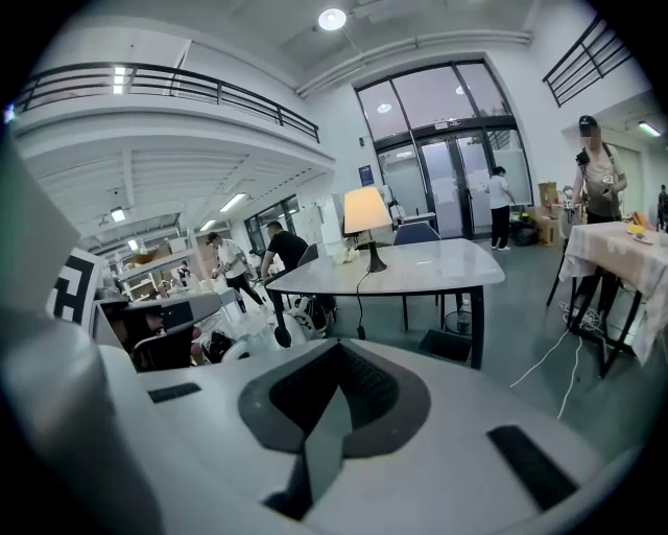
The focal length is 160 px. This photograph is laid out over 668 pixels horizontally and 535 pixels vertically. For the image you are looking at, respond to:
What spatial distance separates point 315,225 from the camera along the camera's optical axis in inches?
155.10

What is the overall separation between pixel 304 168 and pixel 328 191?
94.0 cm

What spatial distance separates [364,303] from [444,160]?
3433 mm

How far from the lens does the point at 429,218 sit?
3.028m

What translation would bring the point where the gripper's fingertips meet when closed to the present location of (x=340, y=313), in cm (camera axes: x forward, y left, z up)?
(167.4, -3.3, -53.4)

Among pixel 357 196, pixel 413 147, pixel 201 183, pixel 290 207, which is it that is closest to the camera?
pixel 357 196

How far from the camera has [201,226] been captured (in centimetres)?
452.4

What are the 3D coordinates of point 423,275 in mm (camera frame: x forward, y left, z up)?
(539, -309, -45)

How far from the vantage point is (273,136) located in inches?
79.10

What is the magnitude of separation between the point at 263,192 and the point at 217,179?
2.071 metres

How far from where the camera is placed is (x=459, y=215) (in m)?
2.906

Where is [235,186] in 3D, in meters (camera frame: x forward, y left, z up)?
(3.300, 2.554, 1.897)

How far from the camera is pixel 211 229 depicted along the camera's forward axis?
483.8 cm

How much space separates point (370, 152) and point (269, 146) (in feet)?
7.252

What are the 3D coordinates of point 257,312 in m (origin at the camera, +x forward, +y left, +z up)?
(2.504, 1.405, -0.863)

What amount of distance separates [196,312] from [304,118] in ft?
14.581

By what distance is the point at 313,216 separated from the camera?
390.2 cm

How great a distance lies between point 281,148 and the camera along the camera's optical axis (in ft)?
7.125

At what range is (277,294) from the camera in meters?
0.942

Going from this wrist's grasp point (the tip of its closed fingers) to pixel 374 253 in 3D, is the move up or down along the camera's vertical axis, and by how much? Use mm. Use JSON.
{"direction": "up", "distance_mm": 97}

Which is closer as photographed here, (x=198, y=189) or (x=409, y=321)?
(x=409, y=321)

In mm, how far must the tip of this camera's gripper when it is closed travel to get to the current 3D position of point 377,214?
577

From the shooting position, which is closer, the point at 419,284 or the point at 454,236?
the point at 419,284

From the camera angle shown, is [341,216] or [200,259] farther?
[341,216]

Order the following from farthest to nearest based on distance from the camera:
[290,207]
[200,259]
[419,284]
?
[290,207] → [200,259] → [419,284]

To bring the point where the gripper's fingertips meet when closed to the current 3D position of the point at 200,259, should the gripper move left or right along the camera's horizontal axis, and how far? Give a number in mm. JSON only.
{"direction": "left", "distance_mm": 1349}

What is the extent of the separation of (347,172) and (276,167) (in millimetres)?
1675
